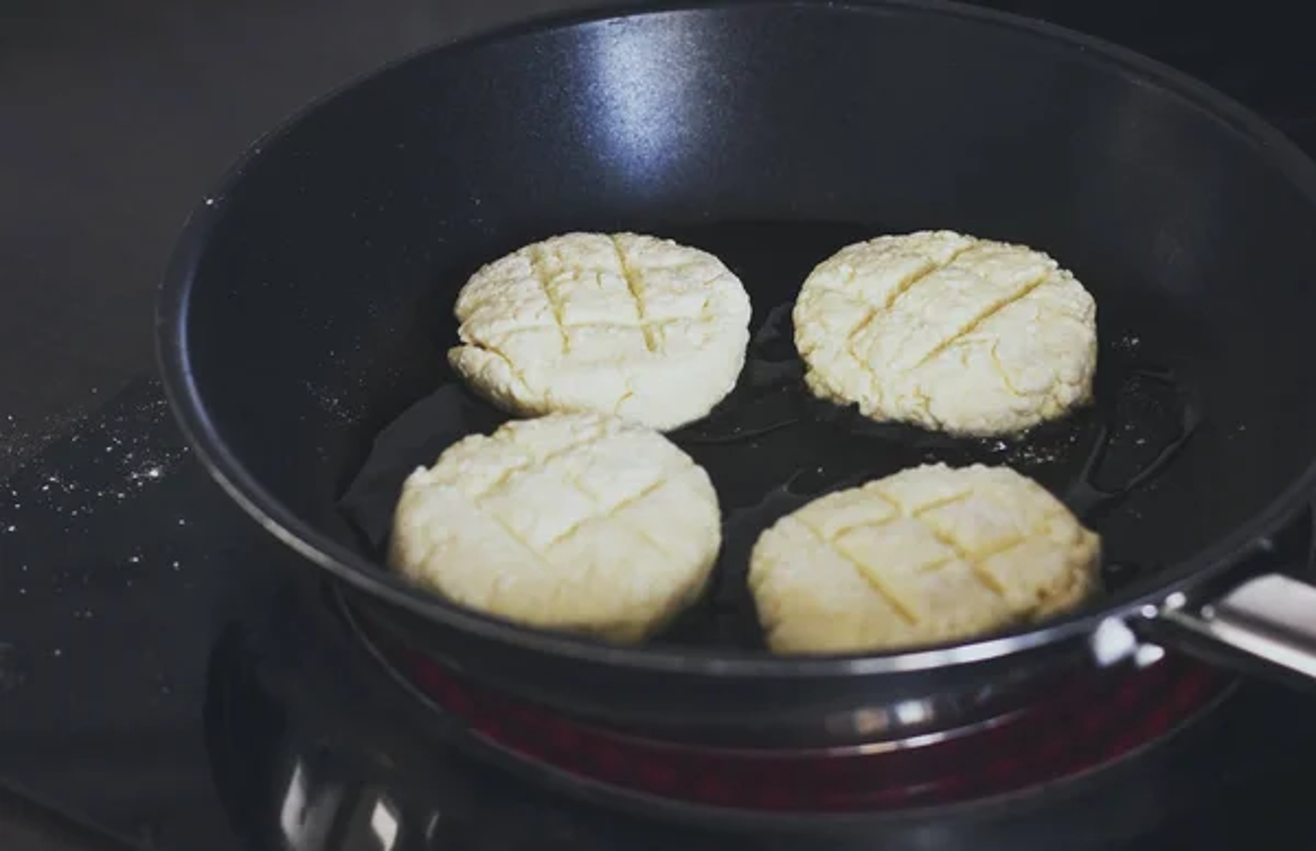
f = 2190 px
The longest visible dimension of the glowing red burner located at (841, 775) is 176 millimetres.
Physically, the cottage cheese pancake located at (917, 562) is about 80 millimetres in length.
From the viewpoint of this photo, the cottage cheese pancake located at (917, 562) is 505 millimetres away.
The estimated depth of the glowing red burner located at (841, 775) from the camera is 474 millimetres.
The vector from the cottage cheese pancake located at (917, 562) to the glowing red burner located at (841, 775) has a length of 58 millimetres.
